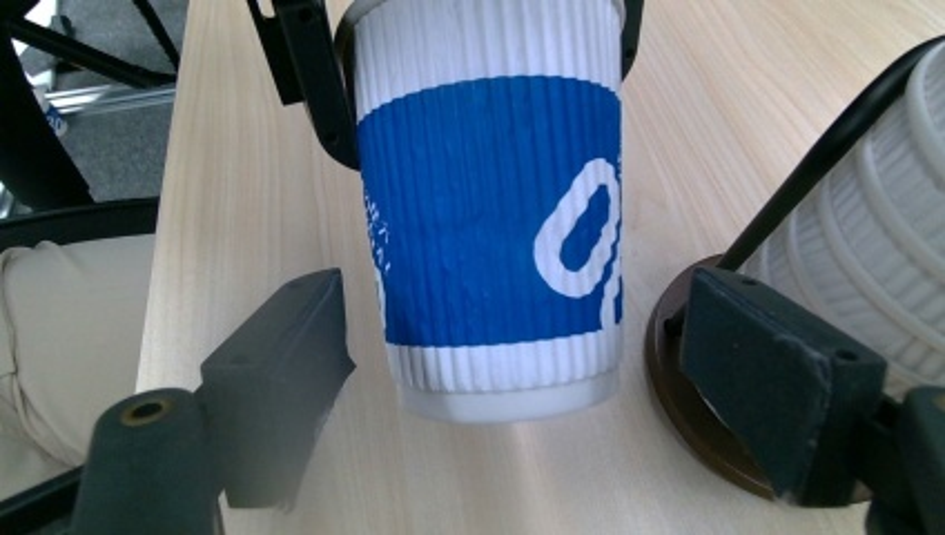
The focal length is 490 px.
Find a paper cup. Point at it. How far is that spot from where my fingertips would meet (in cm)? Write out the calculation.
Where the fingertips would meet: pixel (510, 295), depth ≈ 11.2 cm
Paper cup: pixel (486, 74), depth ≈ 7.7 cm
Forward = object depth - fingertip depth = 7.7 - 11.2 = -3.5 cm
Right of the fingertips ≈ -0.6 cm
Down from the fingertips ≈ -3.7 cm
Distance = √(forward² + right² + down²) = √((-3.5)² + (-0.6)² + (-3.7)²) = 5.1 cm
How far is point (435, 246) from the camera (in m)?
0.08
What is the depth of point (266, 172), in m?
0.26
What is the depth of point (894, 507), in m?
0.07
